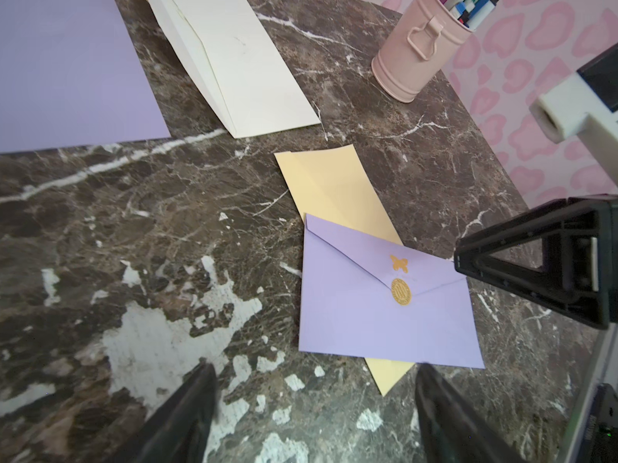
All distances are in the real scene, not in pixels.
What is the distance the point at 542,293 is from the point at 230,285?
0.678ft

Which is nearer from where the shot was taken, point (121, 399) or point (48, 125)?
point (121, 399)

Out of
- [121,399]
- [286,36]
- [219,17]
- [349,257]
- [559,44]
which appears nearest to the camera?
[121,399]

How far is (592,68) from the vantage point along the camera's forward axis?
14.3 cm

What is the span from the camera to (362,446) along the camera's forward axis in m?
0.189

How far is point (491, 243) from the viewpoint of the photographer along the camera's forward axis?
7.09 inches

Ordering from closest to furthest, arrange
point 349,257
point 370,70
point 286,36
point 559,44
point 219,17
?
point 349,257, point 219,17, point 286,36, point 370,70, point 559,44

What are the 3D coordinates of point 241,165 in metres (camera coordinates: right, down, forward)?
(-0.060, -0.056, 0.235)

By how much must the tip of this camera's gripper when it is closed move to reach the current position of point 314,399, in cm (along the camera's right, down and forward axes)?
(0.2, 6.3, 9.1)

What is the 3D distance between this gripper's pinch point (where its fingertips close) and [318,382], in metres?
0.111

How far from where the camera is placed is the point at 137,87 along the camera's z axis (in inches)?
8.57

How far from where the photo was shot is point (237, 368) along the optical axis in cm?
17.3

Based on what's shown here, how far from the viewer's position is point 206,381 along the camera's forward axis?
8.5 cm

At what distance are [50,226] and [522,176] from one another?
0.752 m

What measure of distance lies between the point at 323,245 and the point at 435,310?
0.466 feet

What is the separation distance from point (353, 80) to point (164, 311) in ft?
1.203

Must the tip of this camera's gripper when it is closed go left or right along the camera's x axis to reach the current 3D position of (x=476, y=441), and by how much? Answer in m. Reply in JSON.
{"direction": "right", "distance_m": 0.039}

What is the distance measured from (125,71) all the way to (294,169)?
0.158 metres

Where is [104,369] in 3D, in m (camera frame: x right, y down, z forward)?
(-0.112, 0.071, 0.145)

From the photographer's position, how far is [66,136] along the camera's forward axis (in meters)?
0.180

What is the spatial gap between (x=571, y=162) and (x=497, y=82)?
217mm

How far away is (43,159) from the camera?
0.558ft

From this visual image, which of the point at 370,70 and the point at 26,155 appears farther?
the point at 370,70

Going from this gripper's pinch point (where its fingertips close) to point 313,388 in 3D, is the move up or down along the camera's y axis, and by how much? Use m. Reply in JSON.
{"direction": "down", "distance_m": 0.057}

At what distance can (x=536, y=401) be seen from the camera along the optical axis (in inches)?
11.40

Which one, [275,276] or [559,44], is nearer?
[275,276]

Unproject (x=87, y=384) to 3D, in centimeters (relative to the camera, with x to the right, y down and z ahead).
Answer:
(-11.7, 7.6, 14.0)
